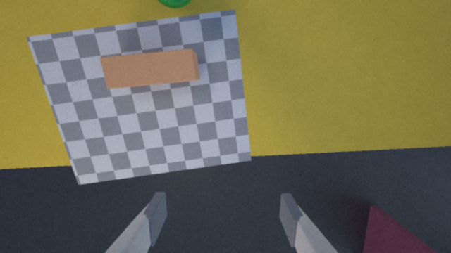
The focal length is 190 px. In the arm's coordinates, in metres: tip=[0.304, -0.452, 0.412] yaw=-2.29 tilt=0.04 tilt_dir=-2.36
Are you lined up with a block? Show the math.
Block: at (150, 68)
Spot straight below the gripper: (218, 112)
Offset right in the image ≈ -0.117 m
Offset up in the image ≈ 0.089 m
Image right, in the arm's axes = (cos(yaw), sin(yaw)) = (cos(-2.29), sin(-2.29)) = (-0.659, -0.752)
Image up, in the arm's axes = (-sin(yaw), cos(yaw)) = (0.752, -0.659)
Move = offset right * image right + offset up * image up = -0.117 * (-0.659, -0.752) + 0.089 * (0.752, -0.659) = (0.144, 0.029) m
Goal = tip + move = (0.304, -0.452) + (0.144, 0.029) = (0.448, -0.423) m
Length of the move = sqrt(0.144^2 + 0.029^2) = 0.147 m
Lined up (within 0.02 m)? 0.147 >= 0.02, so no
